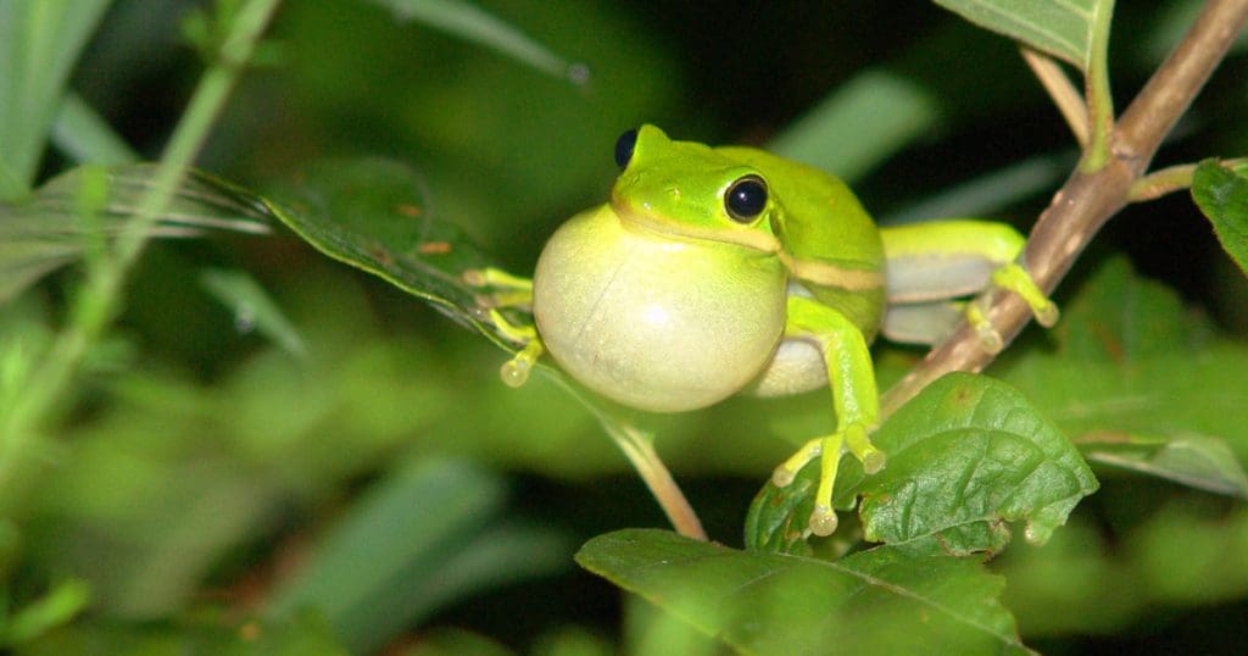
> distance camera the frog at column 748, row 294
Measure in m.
Approx. 0.173 m.
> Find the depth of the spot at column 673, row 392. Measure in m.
Approx. 0.171 m.
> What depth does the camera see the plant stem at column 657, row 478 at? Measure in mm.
Approx. 180 mm.
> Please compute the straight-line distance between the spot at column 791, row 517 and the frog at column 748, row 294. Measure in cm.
Approx. 2.0 cm.
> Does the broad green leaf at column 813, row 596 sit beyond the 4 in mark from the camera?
Yes.
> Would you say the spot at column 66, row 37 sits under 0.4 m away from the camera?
Yes.
